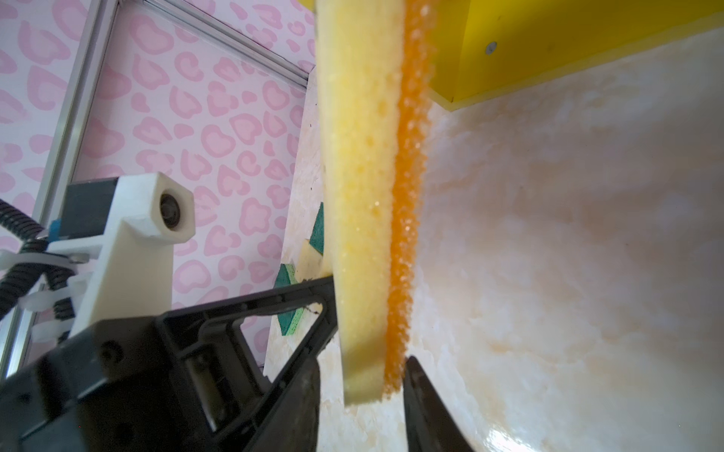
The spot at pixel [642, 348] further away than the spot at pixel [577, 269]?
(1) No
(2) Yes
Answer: 1
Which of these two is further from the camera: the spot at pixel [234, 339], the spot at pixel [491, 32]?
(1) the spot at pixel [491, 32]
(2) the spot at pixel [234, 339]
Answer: 1
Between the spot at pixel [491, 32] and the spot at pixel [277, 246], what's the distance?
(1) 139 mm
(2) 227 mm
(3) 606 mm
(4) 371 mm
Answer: 3
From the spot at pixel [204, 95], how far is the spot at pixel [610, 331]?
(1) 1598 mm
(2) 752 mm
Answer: 2
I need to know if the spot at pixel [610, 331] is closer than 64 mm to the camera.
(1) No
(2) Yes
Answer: 1
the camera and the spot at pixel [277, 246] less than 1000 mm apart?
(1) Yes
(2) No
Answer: 1
